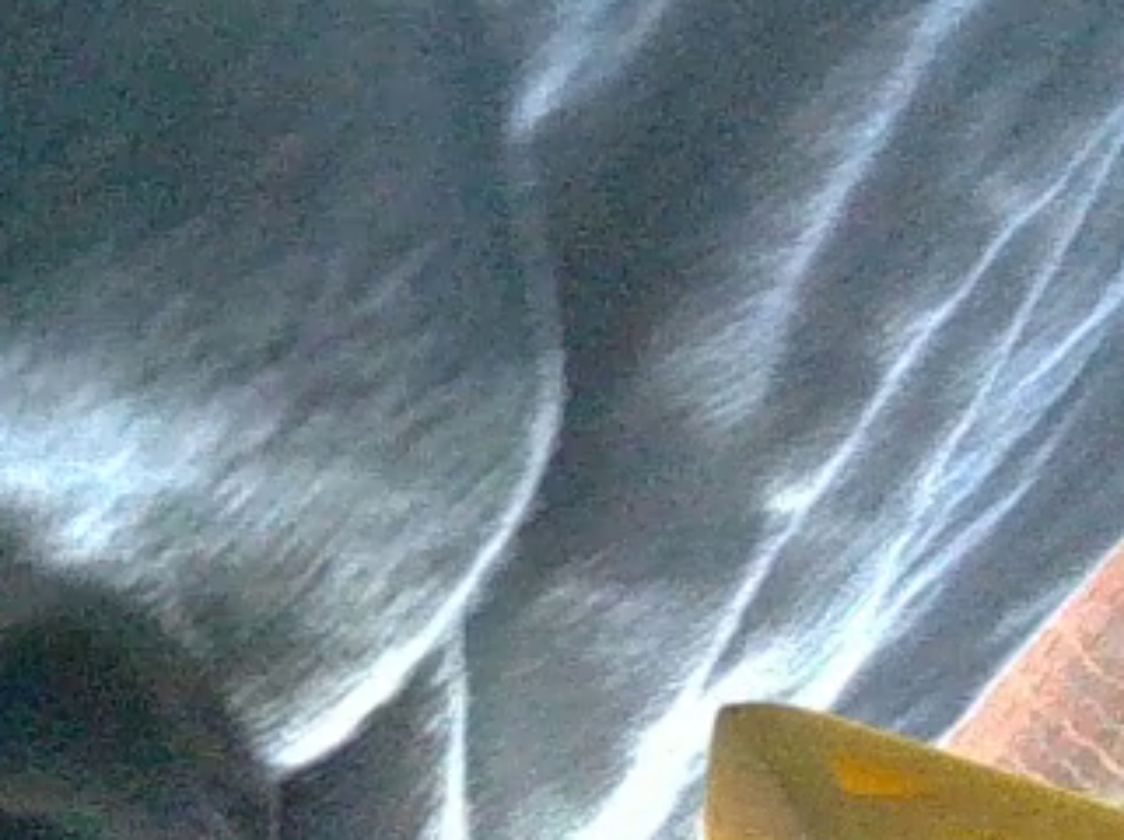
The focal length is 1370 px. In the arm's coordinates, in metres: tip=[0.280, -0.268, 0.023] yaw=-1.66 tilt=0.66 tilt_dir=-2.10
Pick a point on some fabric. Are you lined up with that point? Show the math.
Fabric: pixel (453, 110)
Where the gripper would land if it went straight down: (374, 714)
Gap right in the image ≈ 0.009 m
Gap up in the image ≈ 0.045 m
Image right, in the arm's axes = (cos(yaw), sin(yaw)) = (cos(-1.66), sin(-1.66)) = (-0.089, -0.996)
Image up, in the arm's axes = (-sin(yaw), cos(yaw)) = (0.996, -0.089)
Move = gap right × image right + gap up × image up = 0.009 × (-0.089, -0.996) + 0.045 × (0.996, -0.089) = (0.044, -0.013) m
Goal = tip + move = (0.280, -0.268) + (0.044, -0.013) = (0.324, -0.281) m
Length of the move = √(0.044² + (-0.013)²) = 0.046 m
Lined up (within 0.02 m)? 0.046 ≥ 0.02, so no
